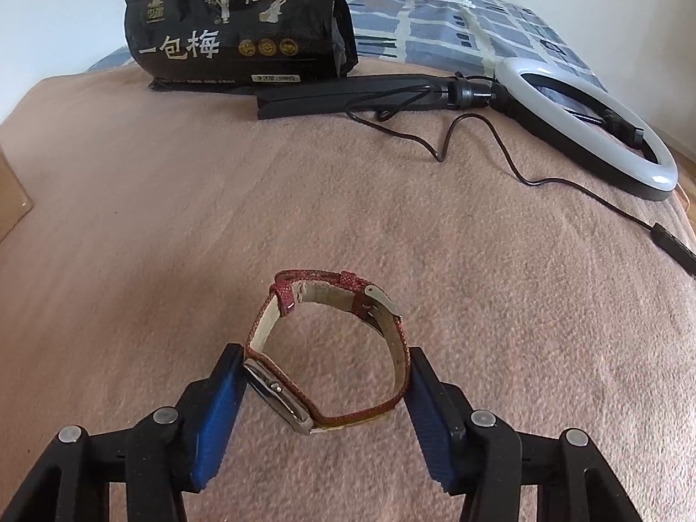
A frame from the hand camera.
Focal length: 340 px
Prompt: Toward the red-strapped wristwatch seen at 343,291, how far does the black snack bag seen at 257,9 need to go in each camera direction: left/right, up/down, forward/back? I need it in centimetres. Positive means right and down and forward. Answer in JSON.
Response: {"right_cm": 6.1, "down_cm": 22.1, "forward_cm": -9.8}

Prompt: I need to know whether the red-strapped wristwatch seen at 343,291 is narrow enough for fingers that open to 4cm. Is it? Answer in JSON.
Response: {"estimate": false}

